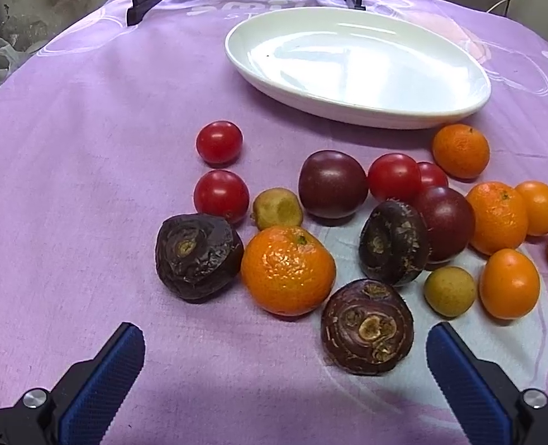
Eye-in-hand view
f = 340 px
Prompt: What is the distance between the camera and the purple cloth located at (9,209)? No need to be exact.
Response: 20 cm

Prompt: From the camera, how far is the spot at pixel (55,168)? No need to be exact.
Response: 22 cm

Prompt: What distance separates the dark purple plum located at (446,223) from the camera? No need to be exact.
Response: 16 cm

